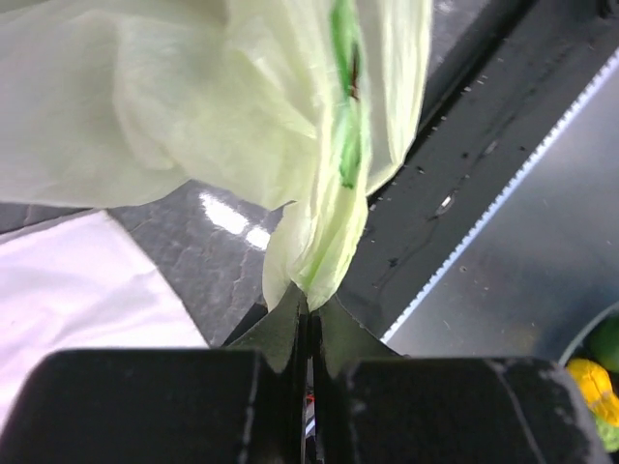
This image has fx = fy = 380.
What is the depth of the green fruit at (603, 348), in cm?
52.0
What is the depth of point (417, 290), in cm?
40.2
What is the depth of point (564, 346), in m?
0.556
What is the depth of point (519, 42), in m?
0.335
